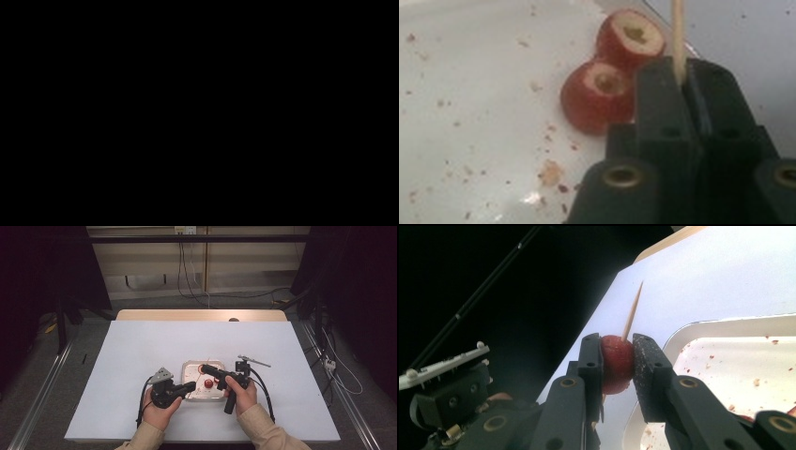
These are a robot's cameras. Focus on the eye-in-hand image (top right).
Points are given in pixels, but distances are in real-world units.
### What is the Euclidean distance between the point at [462, 115] and the point at [471, 218]? Tell me briefly.
Estimated: 4.0cm.

### Which has the lower depth value, the point at [467, 196] or the point at [633, 23]? Tell me briefly.
The point at [467, 196] is the nearer one.

### From the camera, how far is the point at [471, 218]? Tell me briefly.
That's 15.9cm.

